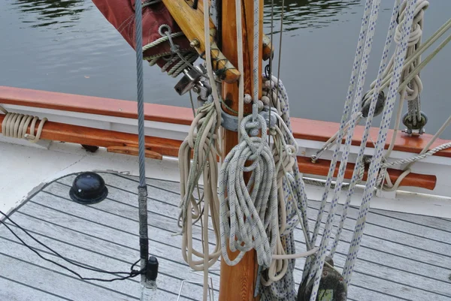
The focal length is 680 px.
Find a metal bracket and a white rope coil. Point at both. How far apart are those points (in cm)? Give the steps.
Metal bracket: pixel (234, 119), depth ≈ 190.2 cm
White rope coil: pixel (191, 185), depth ≈ 195.8 cm
Offset in the image plane ≈ 22.6 cm
Depth offset = 195.8 - 190.2 = 5.6 cm
Distance = √(offset in the image plane² + depth offset²) = √(22.6² + 5.6²) = 23.3 cm
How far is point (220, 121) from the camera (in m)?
1.909
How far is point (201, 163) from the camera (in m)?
1.929
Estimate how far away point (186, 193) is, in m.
1.980
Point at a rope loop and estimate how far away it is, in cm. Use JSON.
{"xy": [249, 197], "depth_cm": 189.2}
